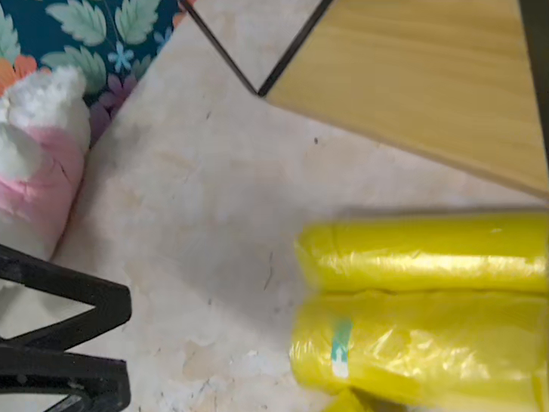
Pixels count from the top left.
Operator: Under 0.92 meters from the camera, the spot at pixel 248,118?
1: No
2: Yes
Robot: 2
Operator: depth of the spot at pixel 156,329
1: 0.60 meters
2: 0.87 meters
3: 0.41 meters
Robot: 3
Operator: Is the spot at pixel 26,94 further away from the camera than the spot at pixel 515,381?
1: Yes
2: No
Robot: 1
Operator: Determine whether the spot at pixel 371,390 is located at a distance greater than 0.42 meters from the camera.
1: Yes
2: No
Robot: 2
